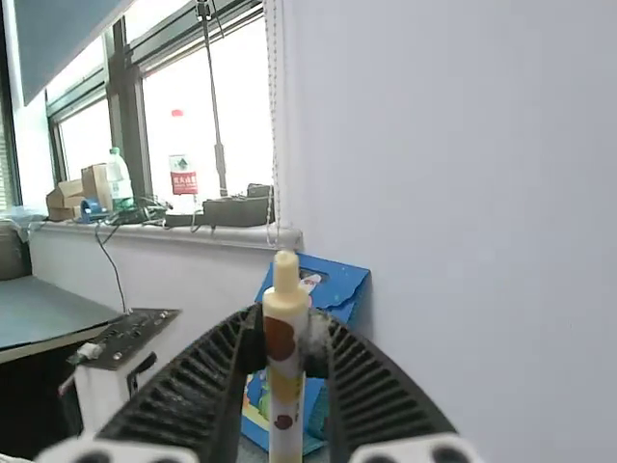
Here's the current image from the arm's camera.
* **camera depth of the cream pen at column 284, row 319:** 4.5 inches
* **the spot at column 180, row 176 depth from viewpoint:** 45.7 inches
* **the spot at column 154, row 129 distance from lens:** 52.7 inches
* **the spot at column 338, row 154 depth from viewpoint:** 24.3 inches
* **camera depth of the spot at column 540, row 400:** 18.3 inches
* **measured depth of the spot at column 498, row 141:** 18.2 inches
